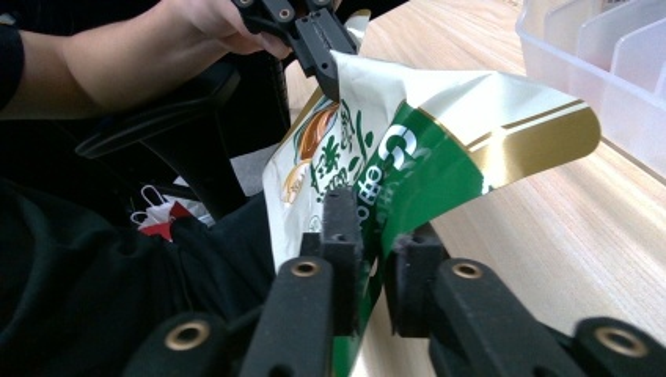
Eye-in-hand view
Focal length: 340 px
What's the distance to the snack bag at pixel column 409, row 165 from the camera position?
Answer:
3.3 inches.
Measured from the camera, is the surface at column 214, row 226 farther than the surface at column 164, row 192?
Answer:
No.
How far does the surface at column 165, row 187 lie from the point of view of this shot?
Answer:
47.7 inches.
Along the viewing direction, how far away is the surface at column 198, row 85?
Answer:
15.2 inches.
